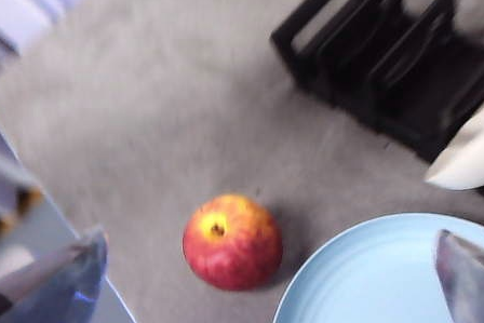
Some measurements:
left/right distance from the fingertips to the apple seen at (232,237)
From here, 1.2in left.
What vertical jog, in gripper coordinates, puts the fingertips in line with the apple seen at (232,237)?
Go 4.7in down.
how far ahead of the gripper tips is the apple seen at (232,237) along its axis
7.8in ahead.
